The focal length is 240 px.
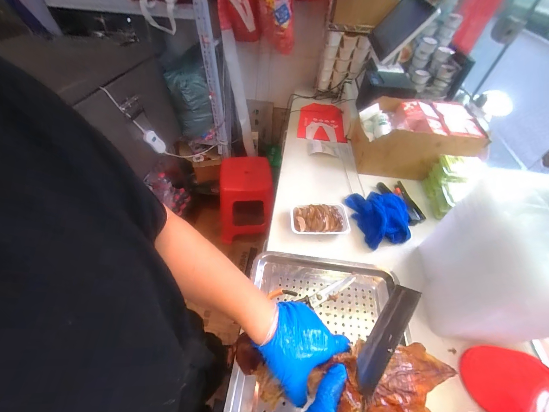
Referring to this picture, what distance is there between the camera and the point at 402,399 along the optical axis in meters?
0.269

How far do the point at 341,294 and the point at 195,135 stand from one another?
1186 mm

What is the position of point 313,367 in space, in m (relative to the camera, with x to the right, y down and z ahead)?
(0.049, 0.202, 0.294)

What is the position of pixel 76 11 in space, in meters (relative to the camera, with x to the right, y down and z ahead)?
(-0.931, -0.915, 1.106)

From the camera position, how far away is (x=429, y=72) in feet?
2.795

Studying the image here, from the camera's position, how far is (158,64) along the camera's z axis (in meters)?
1.165

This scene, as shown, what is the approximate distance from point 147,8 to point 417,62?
3.766 feet

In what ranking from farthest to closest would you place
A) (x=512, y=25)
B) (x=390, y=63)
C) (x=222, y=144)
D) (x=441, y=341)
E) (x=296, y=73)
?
(x=222, y=144) → (x=296, y=73) → (x=390, y=63) → (x=512, y=25) → (x=441, y=341)

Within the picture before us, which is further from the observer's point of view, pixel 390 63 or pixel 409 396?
pixel 390 63

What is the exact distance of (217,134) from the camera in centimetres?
136.6

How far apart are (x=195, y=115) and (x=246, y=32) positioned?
673 millimetres

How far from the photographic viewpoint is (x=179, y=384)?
0.832ft

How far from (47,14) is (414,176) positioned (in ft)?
5.862

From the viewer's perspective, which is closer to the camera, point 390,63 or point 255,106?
point 390,63

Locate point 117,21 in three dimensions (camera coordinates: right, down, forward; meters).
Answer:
(-0.736, -0.867, 1.102)

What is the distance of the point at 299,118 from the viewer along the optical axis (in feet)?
3.430

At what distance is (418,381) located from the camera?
0.283m

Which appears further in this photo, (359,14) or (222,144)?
(222,144)

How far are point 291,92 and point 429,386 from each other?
132.6cm

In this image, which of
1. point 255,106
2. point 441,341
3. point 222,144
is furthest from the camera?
point 255,106

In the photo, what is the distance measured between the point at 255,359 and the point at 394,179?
737 millimetres

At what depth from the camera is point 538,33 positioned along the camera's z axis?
0.636 m

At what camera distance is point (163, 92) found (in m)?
1.221
